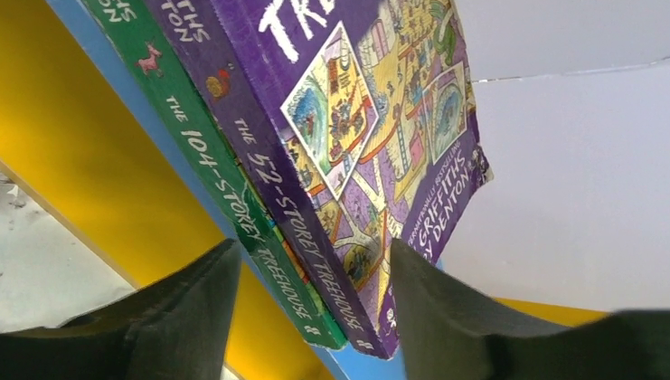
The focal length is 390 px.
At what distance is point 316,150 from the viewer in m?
0.112

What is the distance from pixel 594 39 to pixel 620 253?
0.310 metres

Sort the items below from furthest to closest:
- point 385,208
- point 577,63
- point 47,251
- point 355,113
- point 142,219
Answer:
point 577,63 > point 142,219 > point 47,251 > point 385,208 > point 355,113

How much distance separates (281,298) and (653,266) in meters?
0.613

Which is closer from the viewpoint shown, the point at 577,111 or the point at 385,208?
the point at 385,208

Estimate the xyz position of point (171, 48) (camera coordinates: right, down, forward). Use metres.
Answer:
(-0.039, -0.033, 0.092)

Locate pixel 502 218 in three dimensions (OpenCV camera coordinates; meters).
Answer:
(0.279, 0.048, 0.651)

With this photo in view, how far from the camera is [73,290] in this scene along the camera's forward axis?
0.231 metres

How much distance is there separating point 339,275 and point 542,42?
0.576 meters

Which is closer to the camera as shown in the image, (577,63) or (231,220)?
(231,220)

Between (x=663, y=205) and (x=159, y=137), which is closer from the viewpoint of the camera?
(x=159, y=137)

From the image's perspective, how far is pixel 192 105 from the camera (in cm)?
10.3

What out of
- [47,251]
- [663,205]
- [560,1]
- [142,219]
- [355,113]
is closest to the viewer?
[355,113]

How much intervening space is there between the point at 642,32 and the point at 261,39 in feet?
2.062

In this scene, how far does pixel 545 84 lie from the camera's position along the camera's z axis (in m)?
0.652

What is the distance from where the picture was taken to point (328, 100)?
113 mm

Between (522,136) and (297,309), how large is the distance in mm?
608

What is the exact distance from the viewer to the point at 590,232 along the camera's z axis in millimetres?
589

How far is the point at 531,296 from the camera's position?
0.614 meters

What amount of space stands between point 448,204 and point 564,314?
320mm

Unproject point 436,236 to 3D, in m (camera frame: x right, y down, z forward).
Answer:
(0.052, 0.024, 0.199)

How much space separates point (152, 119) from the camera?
0.117 m

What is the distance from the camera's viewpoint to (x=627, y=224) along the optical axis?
57.0 cm
